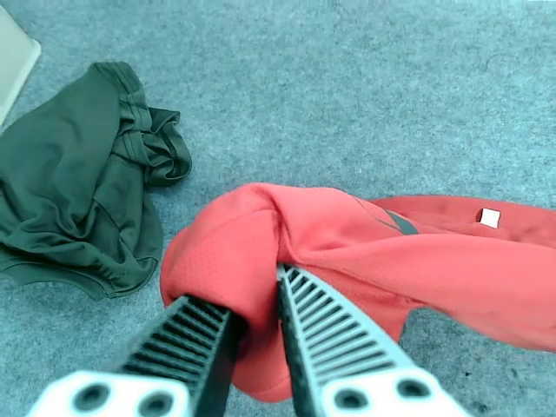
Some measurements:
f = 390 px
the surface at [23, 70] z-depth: 44 centimetres
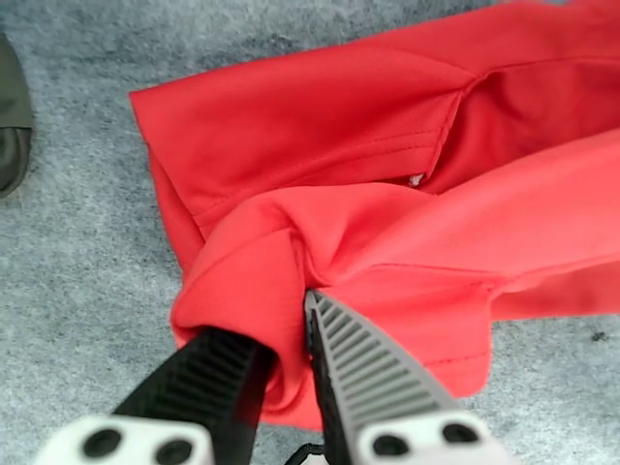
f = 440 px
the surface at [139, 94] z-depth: 17 centimetres
